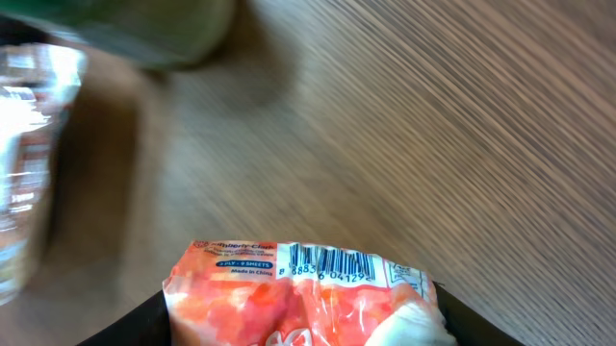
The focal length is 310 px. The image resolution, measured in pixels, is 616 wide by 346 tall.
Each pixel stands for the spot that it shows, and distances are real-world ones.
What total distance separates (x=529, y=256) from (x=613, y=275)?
28 millimetres

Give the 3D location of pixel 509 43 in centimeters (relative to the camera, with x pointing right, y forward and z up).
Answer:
(7.8, 11.8, 4.9)

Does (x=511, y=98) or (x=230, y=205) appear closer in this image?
(x=511, y=98)

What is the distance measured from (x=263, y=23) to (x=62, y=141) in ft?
0.400

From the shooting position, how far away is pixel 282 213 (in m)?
0.139

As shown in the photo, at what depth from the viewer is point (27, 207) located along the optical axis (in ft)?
0.427

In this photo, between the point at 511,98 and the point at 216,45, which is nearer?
the point at 511,98

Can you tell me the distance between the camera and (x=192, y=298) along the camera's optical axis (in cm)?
7.4

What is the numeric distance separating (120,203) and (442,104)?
0.157 m

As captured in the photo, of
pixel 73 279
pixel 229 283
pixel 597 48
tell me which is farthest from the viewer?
pixel 73 279

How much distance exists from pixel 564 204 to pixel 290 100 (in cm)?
11.5

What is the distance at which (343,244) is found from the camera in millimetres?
134

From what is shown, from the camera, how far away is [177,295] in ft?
0.242

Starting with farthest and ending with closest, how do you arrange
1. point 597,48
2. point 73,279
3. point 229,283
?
1. point 73,279
2. point 597,48
3. point 229,283

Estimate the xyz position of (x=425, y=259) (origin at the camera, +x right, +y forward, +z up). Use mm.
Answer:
(50, 127, -36)

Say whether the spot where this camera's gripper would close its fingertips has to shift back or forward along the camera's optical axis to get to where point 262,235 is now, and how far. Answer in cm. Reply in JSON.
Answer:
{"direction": "forward", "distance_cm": 4.7}

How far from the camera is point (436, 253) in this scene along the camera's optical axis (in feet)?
0.415

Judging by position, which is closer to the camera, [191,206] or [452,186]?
[452,186]

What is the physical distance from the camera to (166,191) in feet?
0.493

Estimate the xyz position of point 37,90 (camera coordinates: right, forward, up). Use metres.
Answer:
(-0.116, 0.133, 0.035)

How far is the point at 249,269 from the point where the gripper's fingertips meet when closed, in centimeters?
2.3

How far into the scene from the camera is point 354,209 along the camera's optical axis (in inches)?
5.21

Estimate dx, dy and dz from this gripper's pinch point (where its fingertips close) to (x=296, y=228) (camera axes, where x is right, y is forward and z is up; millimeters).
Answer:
(-3, 43, 10)

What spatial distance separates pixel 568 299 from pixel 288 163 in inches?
4.77

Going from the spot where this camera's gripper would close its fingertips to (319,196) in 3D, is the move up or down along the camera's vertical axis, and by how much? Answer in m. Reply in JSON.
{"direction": "up", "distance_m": 0.024}

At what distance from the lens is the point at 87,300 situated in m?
0.163

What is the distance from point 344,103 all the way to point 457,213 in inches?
2.53
